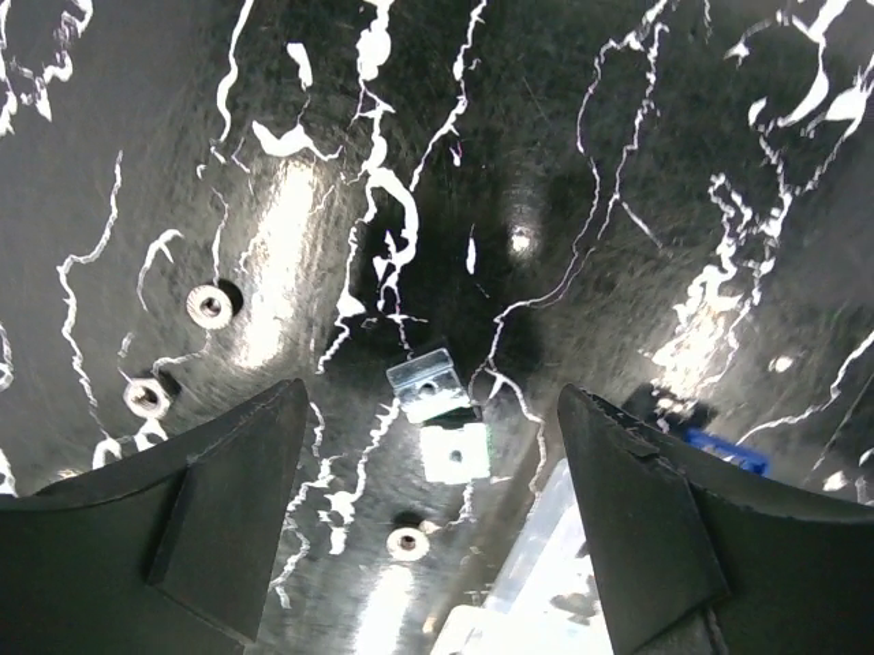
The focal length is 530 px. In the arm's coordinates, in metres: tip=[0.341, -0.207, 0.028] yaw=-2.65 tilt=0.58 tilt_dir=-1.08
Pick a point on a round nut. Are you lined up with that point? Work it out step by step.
Round nut: pixel (210, 307)
Where the gripper would land: (432, 386)
Error right in the image: about -0.068 m
Error up in the image: about 0.022 m
Image right, in the arm's axes = (cos(yaw), sin(yaw)) = (cos(-2.65), sin(-2.65)) = (-0.882, -0.472)
Image up, in the arm's axes = (-sin(yaw), cos(yaw)) = (0.472, -0.882)
Move = error right * image right + error up * image up = -0.068 * (-0.882, -0.472) + 0.022 * (0.472, -0.882) = (0.070, 0.013) m
Goal = tip + move = (0.341, -0.207) + (0.070, 0.013) = (0.411, -0.194) m
Distance to move = sqrt(0.070^2 + 0.013^2) = 0.071 m
Lined up (within 0.02 m)? 0.071 >= 0.02, so no
